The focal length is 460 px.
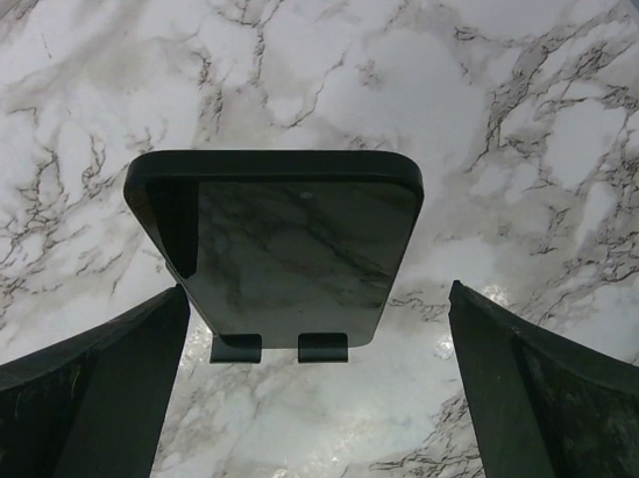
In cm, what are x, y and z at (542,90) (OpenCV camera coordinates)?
(13.3, -8.9, 26.6)

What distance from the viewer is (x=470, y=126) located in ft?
0.88

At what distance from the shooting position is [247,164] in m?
0.10

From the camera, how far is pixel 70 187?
0.27 metres

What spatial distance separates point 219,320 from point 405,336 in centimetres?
12.8

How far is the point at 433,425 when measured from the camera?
0.28 m

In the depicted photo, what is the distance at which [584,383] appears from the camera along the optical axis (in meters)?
0.07

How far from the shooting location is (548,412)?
0.08 meters

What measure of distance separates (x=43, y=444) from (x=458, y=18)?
27.9cm

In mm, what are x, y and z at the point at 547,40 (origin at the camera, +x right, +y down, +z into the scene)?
(135, -118, 264)

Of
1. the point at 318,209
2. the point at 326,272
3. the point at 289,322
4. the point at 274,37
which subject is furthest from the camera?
the point at 274,37

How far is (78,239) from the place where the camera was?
0.27 m

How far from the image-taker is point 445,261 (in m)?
0.27

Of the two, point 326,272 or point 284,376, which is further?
point 284,376

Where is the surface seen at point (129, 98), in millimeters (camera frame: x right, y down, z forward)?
(-109, -81, 266)

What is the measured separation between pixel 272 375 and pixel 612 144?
0.813 ft

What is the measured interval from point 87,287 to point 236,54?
0.16 meters

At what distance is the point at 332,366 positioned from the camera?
0.903 ft

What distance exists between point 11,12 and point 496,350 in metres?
0.31

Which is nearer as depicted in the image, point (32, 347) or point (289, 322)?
point (289, 322)

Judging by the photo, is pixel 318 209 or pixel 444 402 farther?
pixel 444 402

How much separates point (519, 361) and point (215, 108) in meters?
0.23

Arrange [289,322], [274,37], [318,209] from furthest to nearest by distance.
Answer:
1. [274,37]
2. [289,322]
3. [318,209]
